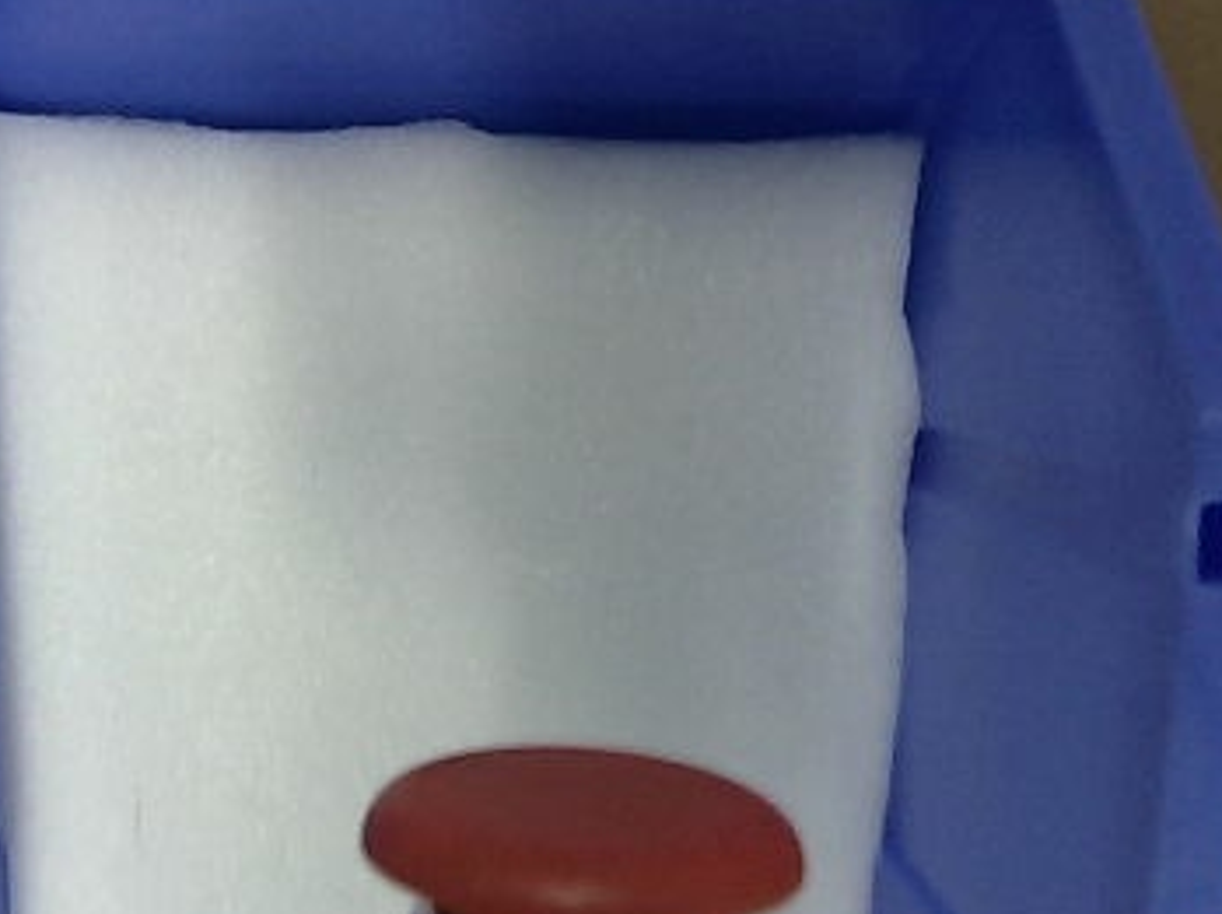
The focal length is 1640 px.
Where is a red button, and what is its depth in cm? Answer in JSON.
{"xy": [572, 859], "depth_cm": 14.5}
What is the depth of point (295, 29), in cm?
27.1
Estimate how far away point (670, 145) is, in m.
0.299
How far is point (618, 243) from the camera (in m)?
0.302
